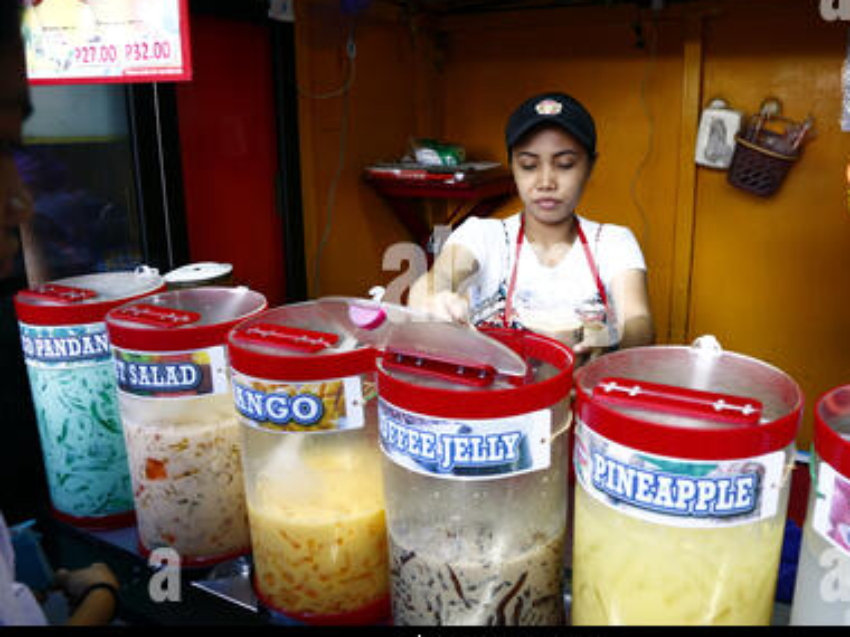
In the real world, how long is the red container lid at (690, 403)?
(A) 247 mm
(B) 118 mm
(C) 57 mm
A
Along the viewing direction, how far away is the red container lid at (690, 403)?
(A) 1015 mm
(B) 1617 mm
A
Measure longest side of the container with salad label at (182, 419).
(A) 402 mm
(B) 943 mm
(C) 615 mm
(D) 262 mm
A
